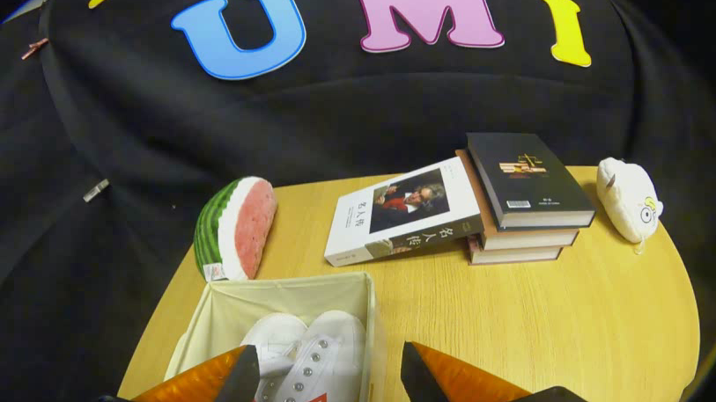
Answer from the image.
<question>How far into the scene is the open storage box, counting from the camera?</question>
<answer>Around 27.7 centimeters.</answer>
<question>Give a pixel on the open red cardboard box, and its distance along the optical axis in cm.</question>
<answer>I can't spot any open red cardboard box.</answer>
